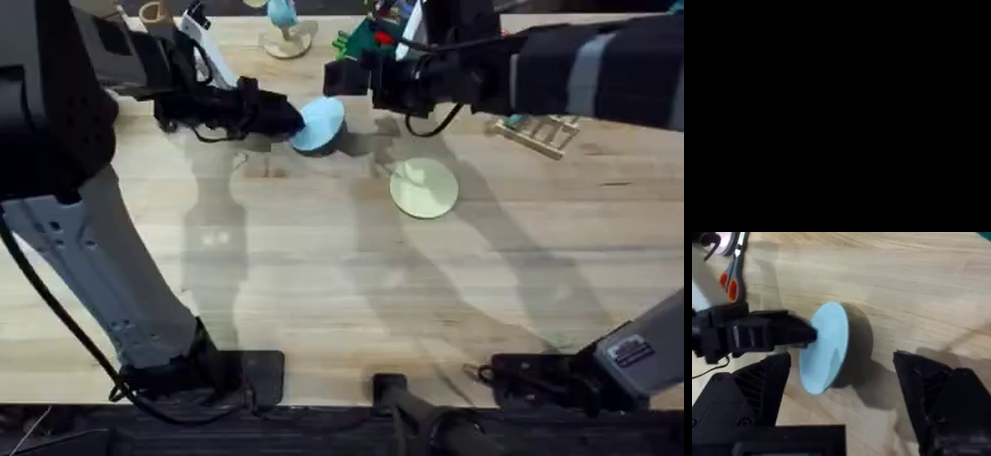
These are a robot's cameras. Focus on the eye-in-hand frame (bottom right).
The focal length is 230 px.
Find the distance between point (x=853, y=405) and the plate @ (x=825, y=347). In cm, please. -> 8.0
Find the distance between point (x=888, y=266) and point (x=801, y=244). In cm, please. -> 15.5
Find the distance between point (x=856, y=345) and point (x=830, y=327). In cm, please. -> 3.9
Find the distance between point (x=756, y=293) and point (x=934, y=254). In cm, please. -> 29.9
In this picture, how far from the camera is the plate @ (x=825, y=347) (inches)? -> 11.1
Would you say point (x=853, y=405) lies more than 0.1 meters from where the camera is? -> yes
